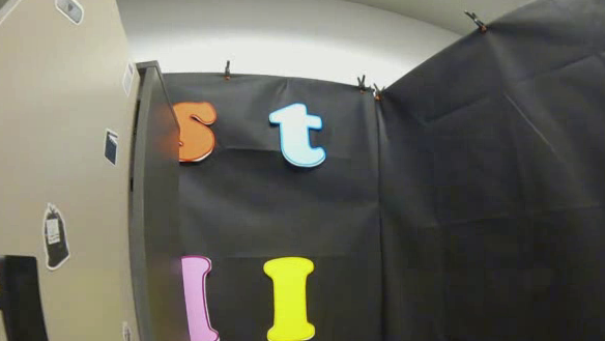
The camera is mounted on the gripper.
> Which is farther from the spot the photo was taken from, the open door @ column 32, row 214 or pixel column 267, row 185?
Pixel column 267, row 185.
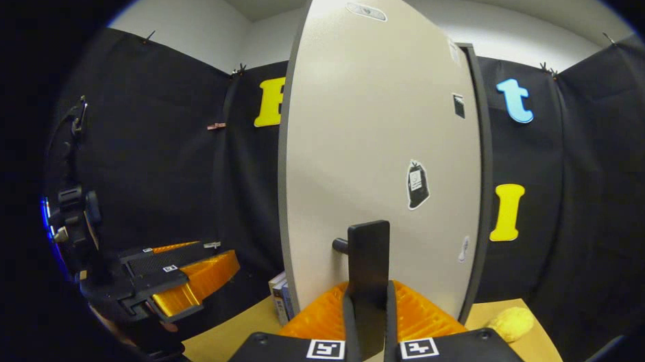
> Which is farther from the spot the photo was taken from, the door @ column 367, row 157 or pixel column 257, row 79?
Pixel column 257, row 79.
